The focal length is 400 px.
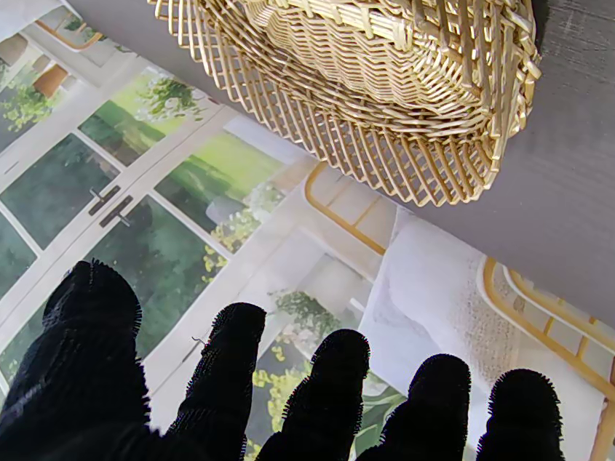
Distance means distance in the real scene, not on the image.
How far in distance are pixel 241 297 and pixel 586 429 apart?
0.439 meters

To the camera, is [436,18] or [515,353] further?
[515,353]

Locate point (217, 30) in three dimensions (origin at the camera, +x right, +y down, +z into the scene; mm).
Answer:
(-82, -179, 355)

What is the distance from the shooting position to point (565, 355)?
1.499ft

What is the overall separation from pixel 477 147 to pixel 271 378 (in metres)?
0.403

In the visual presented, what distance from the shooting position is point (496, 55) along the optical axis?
0.589 ft

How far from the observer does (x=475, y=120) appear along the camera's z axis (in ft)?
0.917

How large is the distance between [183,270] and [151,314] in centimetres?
8.5

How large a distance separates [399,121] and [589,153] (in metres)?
0.128

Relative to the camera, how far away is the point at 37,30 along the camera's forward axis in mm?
977

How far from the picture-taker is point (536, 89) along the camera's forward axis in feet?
0.829

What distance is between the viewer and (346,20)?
11.04 inches

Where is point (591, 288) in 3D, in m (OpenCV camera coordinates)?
(0.276, 0.057, 0.408)

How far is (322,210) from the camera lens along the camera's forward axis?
61.6 cm

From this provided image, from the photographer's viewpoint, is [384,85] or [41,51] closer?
[384,85]

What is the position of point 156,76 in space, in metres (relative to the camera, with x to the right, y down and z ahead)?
(-0.319, -0.322, 0.818)

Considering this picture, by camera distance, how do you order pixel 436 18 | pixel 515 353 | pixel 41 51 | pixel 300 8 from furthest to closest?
pixel 41 51 → pixel 515 353 → pixel 300 8 → pixel 436 18

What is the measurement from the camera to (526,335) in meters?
0.472

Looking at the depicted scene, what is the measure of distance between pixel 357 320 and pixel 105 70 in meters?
0.778

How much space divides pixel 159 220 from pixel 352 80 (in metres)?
0.462

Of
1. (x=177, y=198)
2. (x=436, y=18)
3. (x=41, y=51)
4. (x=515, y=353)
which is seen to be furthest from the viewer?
(x=41, y=51)

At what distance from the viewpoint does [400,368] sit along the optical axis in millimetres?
508
